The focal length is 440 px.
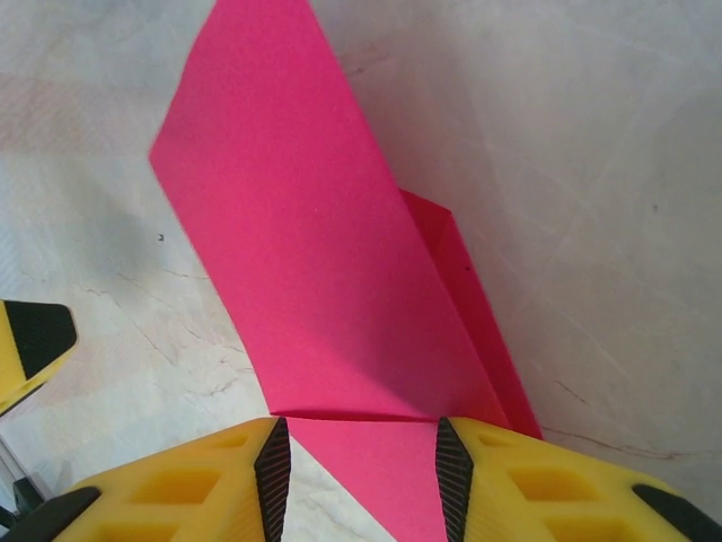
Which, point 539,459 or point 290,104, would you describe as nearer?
point 539,459

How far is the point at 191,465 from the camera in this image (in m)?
0.070

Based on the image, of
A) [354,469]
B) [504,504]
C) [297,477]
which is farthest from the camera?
[297,477]

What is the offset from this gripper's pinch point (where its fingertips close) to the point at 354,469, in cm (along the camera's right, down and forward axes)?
(-0.2, 2.1, 3.3)

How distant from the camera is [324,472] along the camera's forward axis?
140 millimetres

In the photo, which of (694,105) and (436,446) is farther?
(436,446)

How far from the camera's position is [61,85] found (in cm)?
20.8

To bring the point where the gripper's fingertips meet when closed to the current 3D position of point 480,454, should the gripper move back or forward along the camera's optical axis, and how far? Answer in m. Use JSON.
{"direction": "back", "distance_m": 0.021}

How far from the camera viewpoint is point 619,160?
0.248ft

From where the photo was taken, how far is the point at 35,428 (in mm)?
362

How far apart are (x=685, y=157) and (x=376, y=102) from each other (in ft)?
0.204

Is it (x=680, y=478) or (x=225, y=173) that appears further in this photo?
(x=225, y=173)

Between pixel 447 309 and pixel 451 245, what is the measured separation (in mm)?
20

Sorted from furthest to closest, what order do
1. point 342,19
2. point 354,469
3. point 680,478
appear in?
point 354,469 > point 342,19 > point 680,478

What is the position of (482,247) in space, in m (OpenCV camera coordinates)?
(0.027, -0.005, 0.094)

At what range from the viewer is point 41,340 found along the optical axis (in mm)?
156

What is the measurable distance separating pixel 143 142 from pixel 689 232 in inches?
6.88

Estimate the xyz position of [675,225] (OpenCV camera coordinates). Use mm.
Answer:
(53, -8, 72)

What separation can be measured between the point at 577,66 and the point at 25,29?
0.265m

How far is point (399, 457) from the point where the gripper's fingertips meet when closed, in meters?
0.022

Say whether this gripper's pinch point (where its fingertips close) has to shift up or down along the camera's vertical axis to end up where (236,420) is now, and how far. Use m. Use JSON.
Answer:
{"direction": "down", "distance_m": 0.021}

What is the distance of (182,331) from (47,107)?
0.144m

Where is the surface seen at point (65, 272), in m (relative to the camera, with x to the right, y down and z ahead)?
(-0.165, 0.000, 0.250)

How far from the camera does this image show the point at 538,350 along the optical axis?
90mm

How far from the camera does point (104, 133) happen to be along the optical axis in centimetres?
19.0

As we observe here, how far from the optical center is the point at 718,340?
7.2 cm

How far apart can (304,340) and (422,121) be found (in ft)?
0.211
